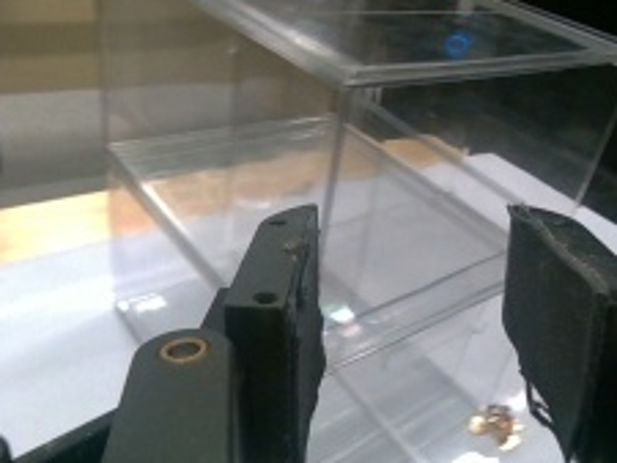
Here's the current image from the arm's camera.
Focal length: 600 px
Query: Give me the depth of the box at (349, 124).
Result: Approximately 15.9cm
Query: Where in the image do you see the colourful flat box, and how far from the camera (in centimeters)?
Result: Colourful flat box not visible
